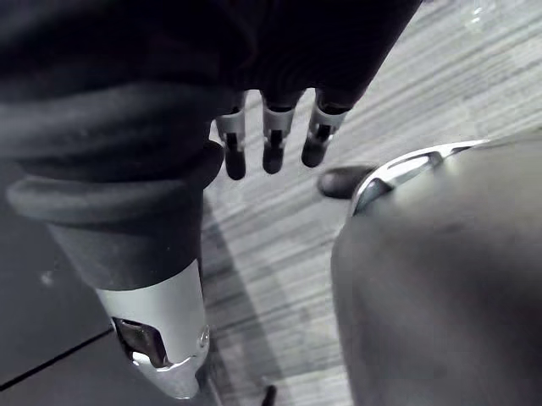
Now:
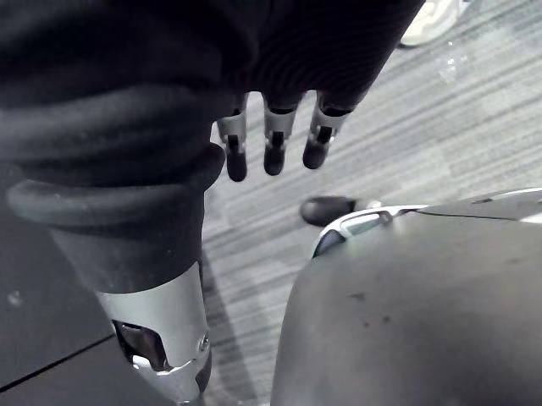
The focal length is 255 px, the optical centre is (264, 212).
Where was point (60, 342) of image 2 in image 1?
[87, 322]
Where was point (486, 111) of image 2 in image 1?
[515, 63]
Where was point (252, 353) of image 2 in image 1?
[274, 329]
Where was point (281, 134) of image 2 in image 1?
on the gripper
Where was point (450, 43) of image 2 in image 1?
out of view
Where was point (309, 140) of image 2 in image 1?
on the gripper
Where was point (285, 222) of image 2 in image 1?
[302, 196]
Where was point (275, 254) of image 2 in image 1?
[293, 230]
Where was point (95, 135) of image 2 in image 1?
on the gripper
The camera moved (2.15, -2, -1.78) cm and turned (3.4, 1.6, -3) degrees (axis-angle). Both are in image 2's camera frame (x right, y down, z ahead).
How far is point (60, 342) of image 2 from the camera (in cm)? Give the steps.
In image 1: (87, 322)
Lens distortion: small
With the camera's turn undone = (87, 322) rotated by (-3.4, -1.6, 3) degrees = (65, 333)
Disparity in y = 333 − 342 = -9 px, too small to triangulate
Depth ≈ 30.5 cm
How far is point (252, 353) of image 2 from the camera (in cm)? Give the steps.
In image 1: (274, 329)
Lens distortion: small
With the camera's turn undone = (274, 329) rotated by (-3.4, -1.6, 3) degrees = (260, 348)
Disparity in x = 260 − 252 = 8 px, too small to triangulate
Depth ≈ 62.6 cm
